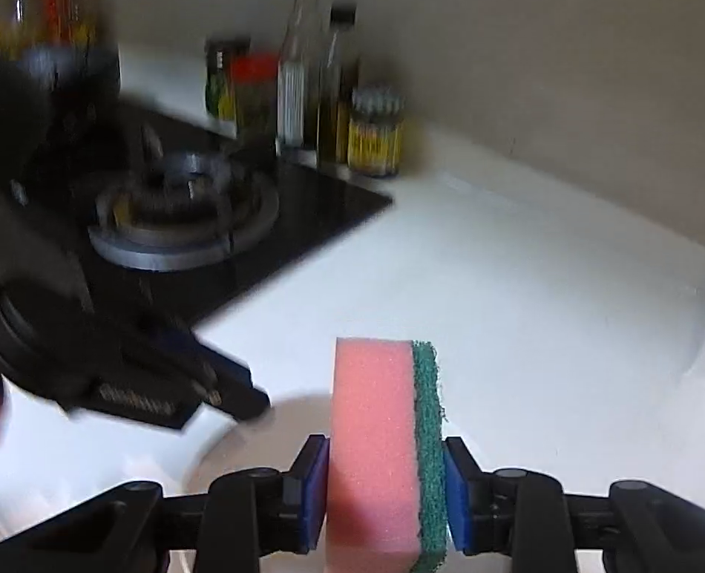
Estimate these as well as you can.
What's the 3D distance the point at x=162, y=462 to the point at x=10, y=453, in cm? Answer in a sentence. The 3D distance between the point at x=162, y=462 and the point at x=10, y=453 comes to 12.2 centimeters.
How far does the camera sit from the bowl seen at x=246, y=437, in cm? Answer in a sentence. From the lens, the bowl seen at x=246, y=437 is about 28.0 centimeters away.
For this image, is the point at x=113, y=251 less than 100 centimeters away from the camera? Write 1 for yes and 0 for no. 1
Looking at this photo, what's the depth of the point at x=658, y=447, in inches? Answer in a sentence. From the viewpoint of this photo, the point at x=658, y=447 is 14.0 inches away.
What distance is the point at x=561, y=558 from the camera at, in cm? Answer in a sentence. Along the camera's viewing axis, the point at x=561, y=558 is 6.4 centimeters out.
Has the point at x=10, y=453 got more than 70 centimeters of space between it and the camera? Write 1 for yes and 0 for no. 0
